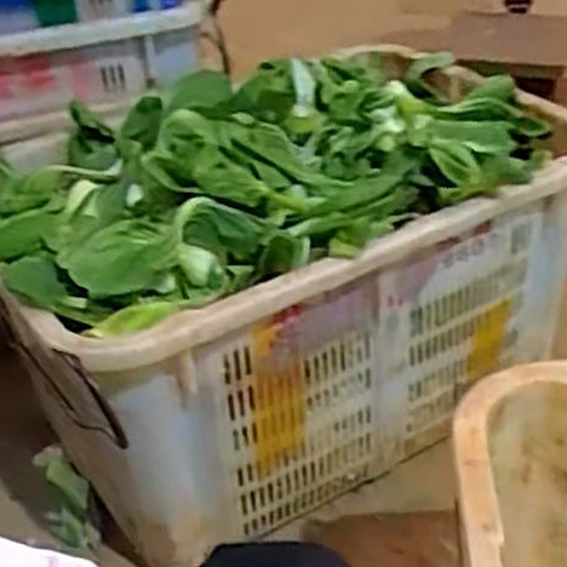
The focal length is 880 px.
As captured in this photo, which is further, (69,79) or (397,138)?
(69,79)

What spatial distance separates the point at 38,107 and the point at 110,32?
0.13 m

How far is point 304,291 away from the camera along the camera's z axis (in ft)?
2.66

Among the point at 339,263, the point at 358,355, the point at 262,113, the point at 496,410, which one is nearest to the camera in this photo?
the point at 496,410

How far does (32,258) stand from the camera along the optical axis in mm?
857

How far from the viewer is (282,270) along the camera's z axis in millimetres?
832

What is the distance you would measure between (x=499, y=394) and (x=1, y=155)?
0.65 metres

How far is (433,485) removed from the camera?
3.470ft

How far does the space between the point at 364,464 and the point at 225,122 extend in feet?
1.40

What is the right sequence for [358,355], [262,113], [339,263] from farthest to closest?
[262,113]
[358,355]
[339,263]

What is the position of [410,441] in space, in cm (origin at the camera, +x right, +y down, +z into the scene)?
(15.4, 19.2, 105.8)

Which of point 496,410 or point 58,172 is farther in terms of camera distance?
point 58,172

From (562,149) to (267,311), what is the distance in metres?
0.44

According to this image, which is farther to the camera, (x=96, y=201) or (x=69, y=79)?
(x=69, y=79)

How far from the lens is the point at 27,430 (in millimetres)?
1217

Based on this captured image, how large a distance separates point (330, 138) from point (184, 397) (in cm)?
34.4

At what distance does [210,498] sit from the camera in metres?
0.90

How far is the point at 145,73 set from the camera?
1.17 metres

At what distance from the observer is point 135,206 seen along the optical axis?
0.91 metres

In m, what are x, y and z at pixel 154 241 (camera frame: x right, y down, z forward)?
(-0.124, -0.039, 0.868)

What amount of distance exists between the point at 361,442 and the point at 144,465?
0.27 metres

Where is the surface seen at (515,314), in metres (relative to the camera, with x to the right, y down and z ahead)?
(0.279, 0.037, 1.057)

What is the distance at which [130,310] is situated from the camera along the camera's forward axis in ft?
2.58
